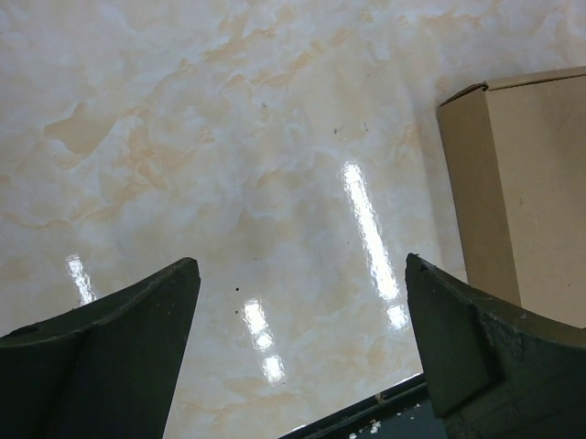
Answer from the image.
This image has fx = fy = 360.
So how far away from us is pixel x=73, y=290 in this picture (cm)?
about 22.7 cm
Give me the range from the camera to pixel x=197, y=198. (Unit: cm)
about 24.2 cm
Measure the straight-line distance from pixel x=547, y=161 to pixel x=73, y=290. (Unit: cm)
about 32.1 cm
Depth reading at pixel x=110, y=283 (cm)?
about 23.1 cm
What's the depth of pixel x=376, y=390 in this frame (cm)?
about 26.9 cm
